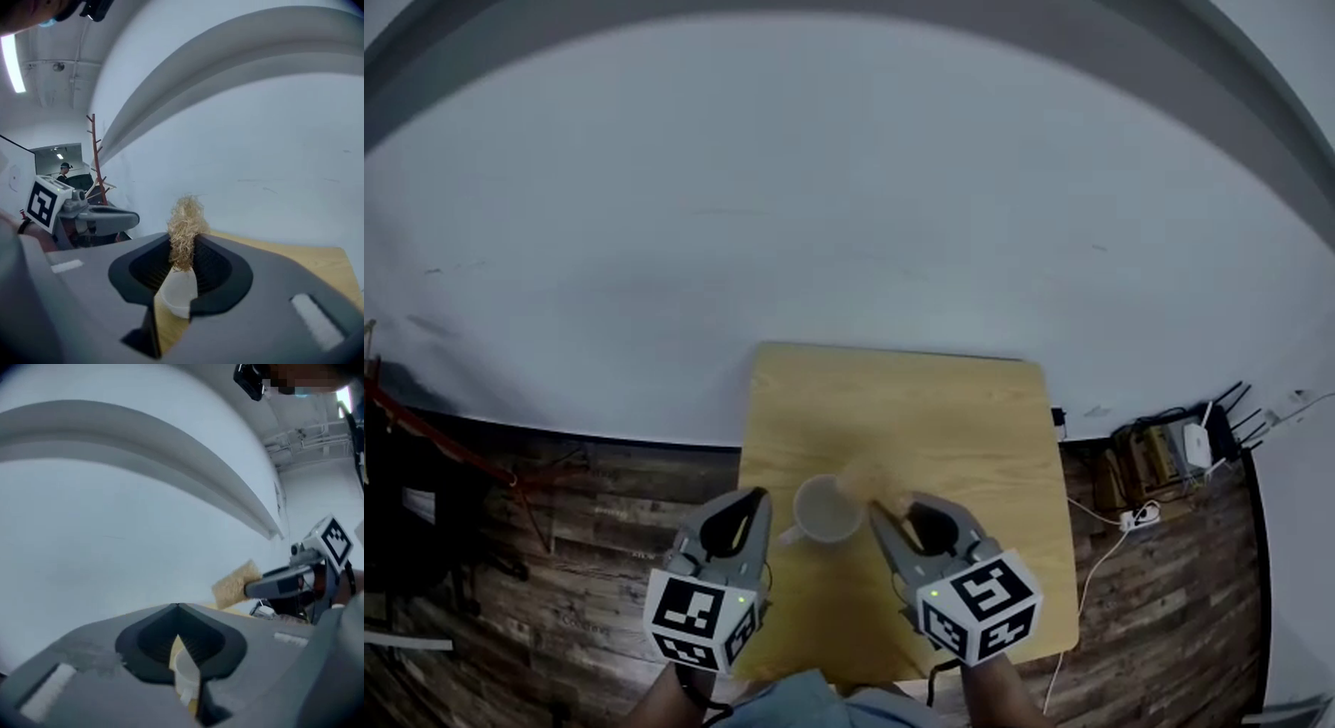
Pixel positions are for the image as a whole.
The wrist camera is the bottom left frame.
1. what is distance of point x=201, y=604 to the camera
Report lengths in mm. No need to be exact. Answer in a sentence.
In camera coordinates, point x=201, y=604 has a depth of 583 mm.
2. what is distance of point x=249, y=540 to the camera
Report lengths in mm. No need to be exact. Answer in a sentence.
In camera coordinates, point x=249, y=540 has a depth of 924 mm.
3. what is distance of point x=134, y=530 to the camera
Report lengths in mm. No need to be exact. Answer in a sentence.
In camera coordinates, point x=134, y=530 has a depth of 374 mm.
4. what is distance of point x=91, y=540 to the camera
Report lengths in mm. No need to be exact. Answer in a sentence.
In camera coordinates, point x=91, y=540 has a depth of 289 mm.
5. what is distance of point x=94, y=579 to the camera
Report lengths in mm. No need to be exact. Answer in a sentence.
In camera coordinates, point x=94, y=579 has a depth of 296 mm.
6. what is distance of point x=267, y=526 to the camera
Report lengths in mm. No need to be exact. Answer in a sentence.
In camera coordinates, point x=267, y=526 has a depth of 1244 mm.
